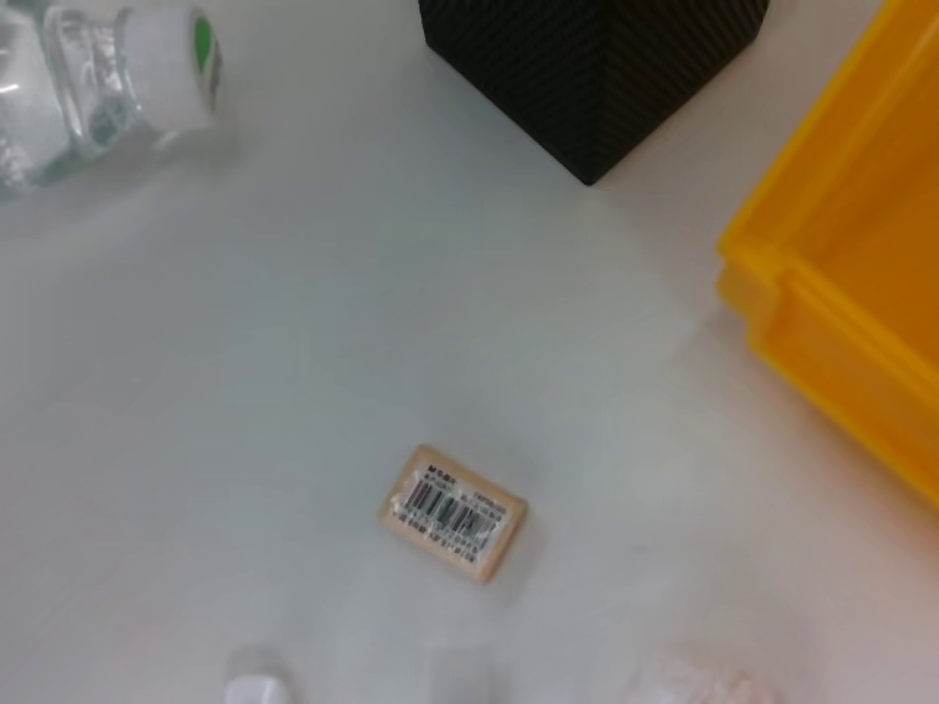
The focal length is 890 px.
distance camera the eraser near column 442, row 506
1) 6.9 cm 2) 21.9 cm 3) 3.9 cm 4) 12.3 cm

2

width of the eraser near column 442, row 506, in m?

0.022 m

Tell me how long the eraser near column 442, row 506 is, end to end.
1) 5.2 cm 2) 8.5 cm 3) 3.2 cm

3

